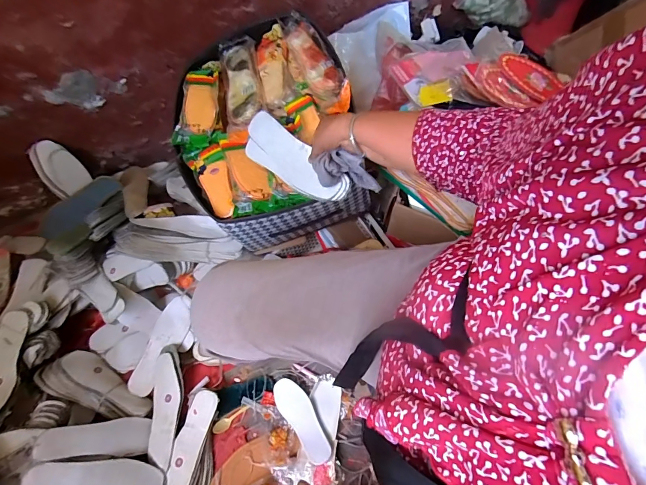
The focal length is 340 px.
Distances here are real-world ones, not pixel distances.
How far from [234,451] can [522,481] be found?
2.258 ft

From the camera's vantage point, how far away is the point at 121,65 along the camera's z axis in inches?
31.88

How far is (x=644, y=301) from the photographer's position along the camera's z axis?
139 mm

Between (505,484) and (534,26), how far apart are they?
1.523 m

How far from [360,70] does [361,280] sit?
796mm

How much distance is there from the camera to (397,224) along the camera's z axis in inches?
27.59

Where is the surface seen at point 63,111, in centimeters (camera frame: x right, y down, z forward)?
(-62.9, -31.7, 82.8)

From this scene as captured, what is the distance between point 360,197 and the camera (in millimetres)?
675

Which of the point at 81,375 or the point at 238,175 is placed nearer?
the point at 238,175

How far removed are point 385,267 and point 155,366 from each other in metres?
0.626

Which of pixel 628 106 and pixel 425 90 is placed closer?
pixel 628 106

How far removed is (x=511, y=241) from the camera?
0.707 ft

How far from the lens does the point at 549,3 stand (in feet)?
3.919

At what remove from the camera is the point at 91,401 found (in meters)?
0.728

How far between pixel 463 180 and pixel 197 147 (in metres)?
0.517

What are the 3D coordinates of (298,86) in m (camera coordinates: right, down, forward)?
(-0.051, -0.320, 0.701)

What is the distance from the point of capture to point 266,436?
720mm

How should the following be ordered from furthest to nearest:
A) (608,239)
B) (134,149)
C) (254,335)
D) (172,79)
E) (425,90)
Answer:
(134,149) > (172,79) > (425,90) > (254,335) > (608,239)

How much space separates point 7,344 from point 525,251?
940 millimetres

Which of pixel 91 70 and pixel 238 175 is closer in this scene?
pixel 238 175

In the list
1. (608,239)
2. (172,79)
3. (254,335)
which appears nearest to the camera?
(608,239)

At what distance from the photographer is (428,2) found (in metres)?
1.095

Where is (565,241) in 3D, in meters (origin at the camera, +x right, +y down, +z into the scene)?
(0.129, -0.001, 0.182)
